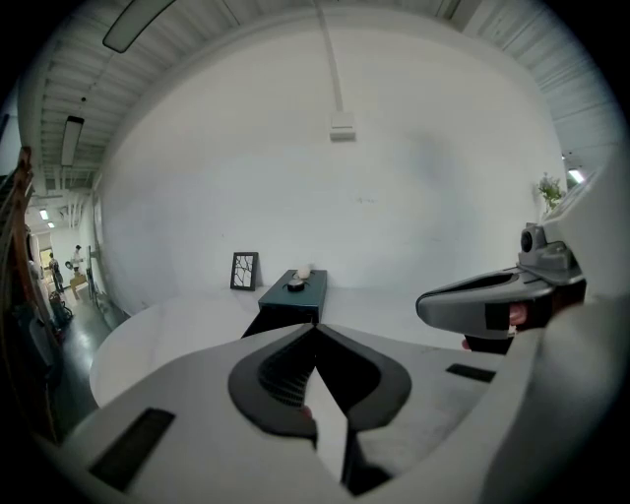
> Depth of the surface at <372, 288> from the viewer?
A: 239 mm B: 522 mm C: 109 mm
B: 522 mm
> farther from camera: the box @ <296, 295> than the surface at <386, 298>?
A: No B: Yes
A: No
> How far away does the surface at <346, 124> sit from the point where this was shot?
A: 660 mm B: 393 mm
B: 393 mm
